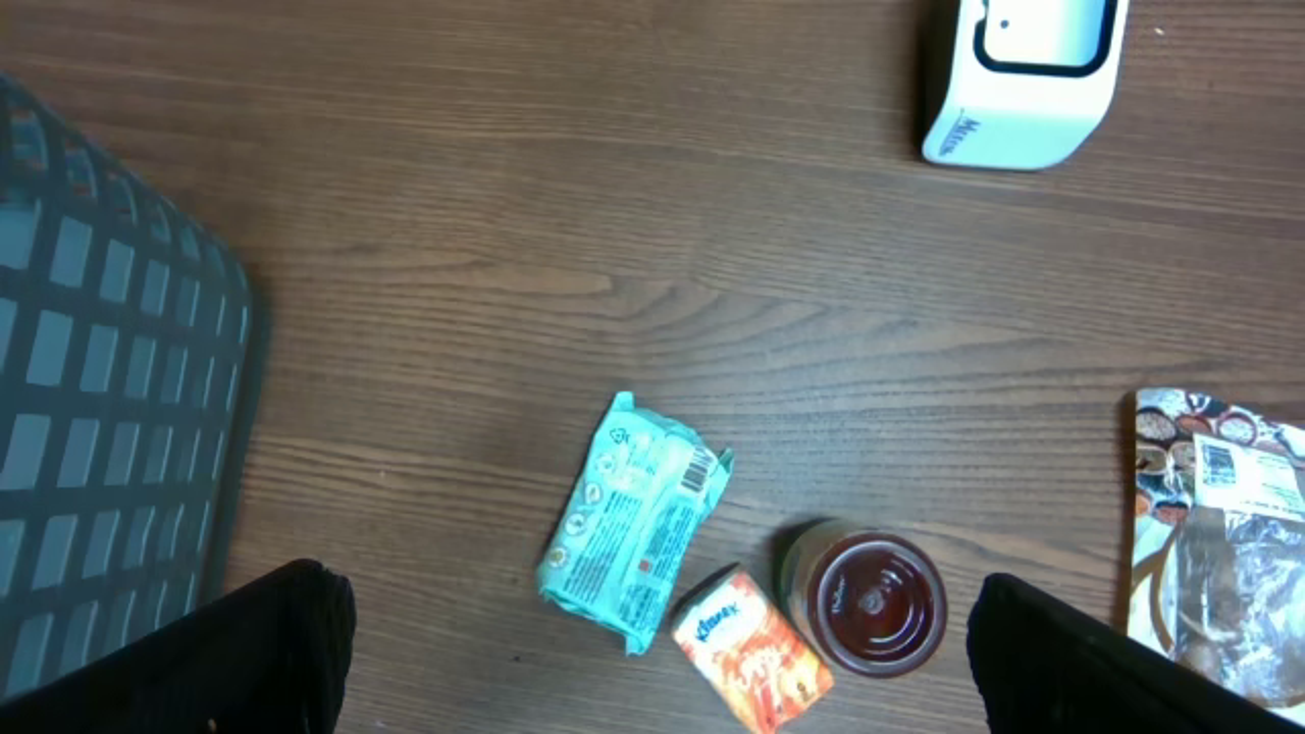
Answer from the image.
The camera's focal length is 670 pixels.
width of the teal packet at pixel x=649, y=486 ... 6.7 cm.
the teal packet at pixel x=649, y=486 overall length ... 11.5 cm.
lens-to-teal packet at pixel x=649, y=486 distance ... 36.5 cm.
